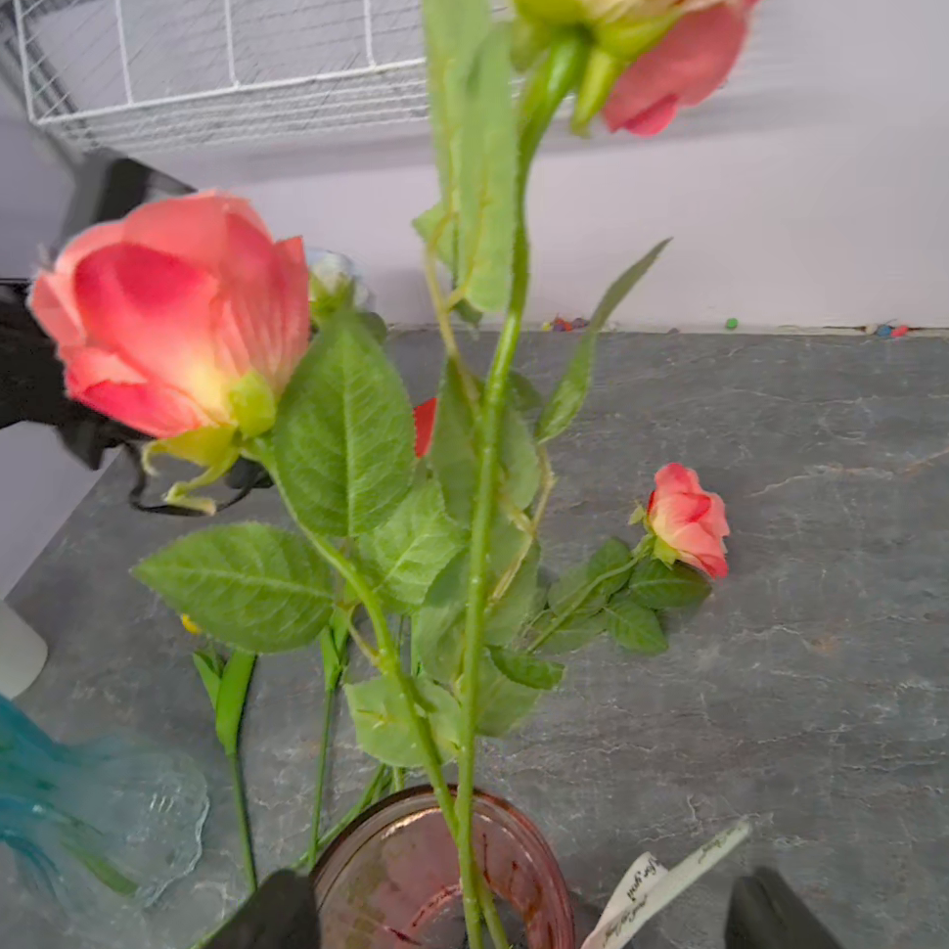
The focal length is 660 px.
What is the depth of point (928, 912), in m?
0.356
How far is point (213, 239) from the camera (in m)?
0.148
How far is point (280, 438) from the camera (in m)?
0.165
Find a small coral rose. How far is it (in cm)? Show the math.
Position in the image: (689, 516)
Opposite edges: (649, 501), (727, 536)
Apparent span = √((727 - 649)² + (536 - 501)²) = 85 px
Physical span ≈ 6.1 cm
Depth = focal length · physical span / apparent span = 660 · 6.1 / 85 = 47.4 cm
